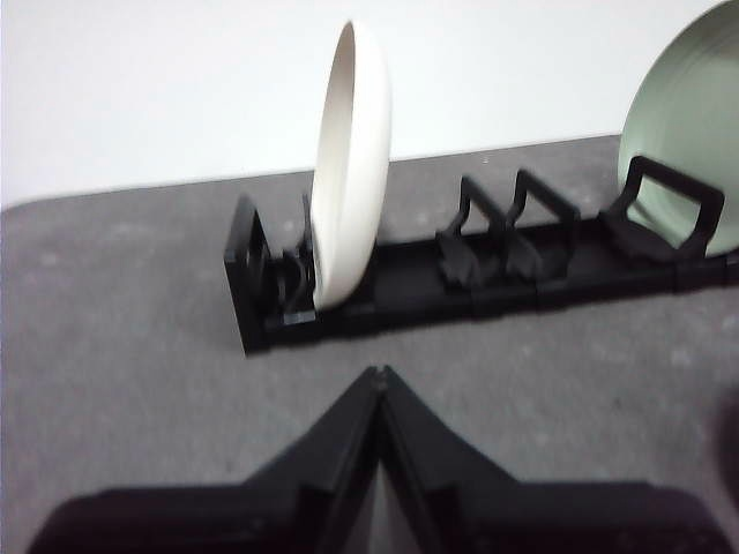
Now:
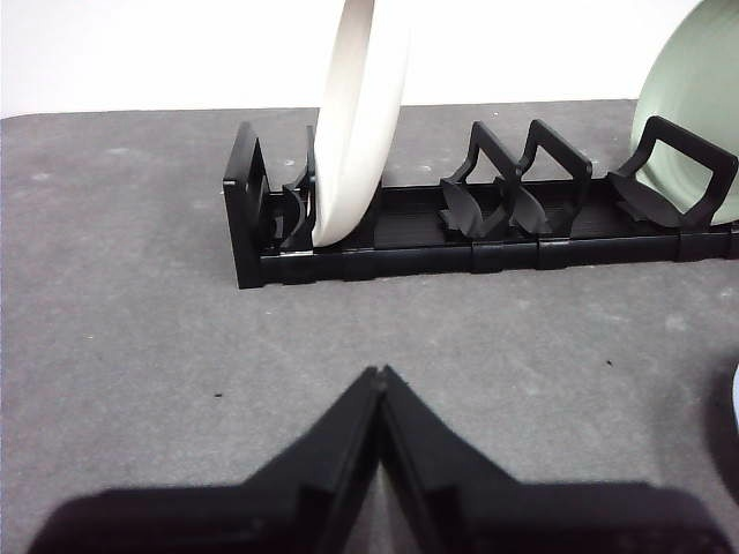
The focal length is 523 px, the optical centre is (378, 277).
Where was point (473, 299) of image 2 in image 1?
[477, 348]
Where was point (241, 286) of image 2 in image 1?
[248, 354]
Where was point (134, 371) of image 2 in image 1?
[146, 448]
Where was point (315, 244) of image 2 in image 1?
[317, 305]
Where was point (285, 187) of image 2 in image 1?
[285, 252]
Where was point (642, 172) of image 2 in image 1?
[633, 209]
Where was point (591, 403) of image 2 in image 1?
[603, 447]
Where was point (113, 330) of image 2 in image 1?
[124, 408]
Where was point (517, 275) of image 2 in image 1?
[519, 321]
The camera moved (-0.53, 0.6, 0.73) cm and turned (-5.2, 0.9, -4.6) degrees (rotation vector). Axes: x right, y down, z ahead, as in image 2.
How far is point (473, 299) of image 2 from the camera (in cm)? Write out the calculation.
Match in image 1: (477, 348)
Lens distortion: small
Without the rotation = (477, 348) rotated by (5.2, -0.9, 4.6) degrees = (464, 307)
Shift in x = 464 − 473 = -9 px, too small to triangulate
Depth by eye ≈ 34.9 cm
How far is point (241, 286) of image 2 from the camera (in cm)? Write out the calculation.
Match in image 1: (248, 354)
Lens distortion: small
Without the rotation = (248, 354) rotated by (5.2, -0.9, 4.6) degrees = (237, 295)
Shift in y = 295 − 286 = 9 px, too small to triangulate
Depth by eye ≈ 35.5 cm
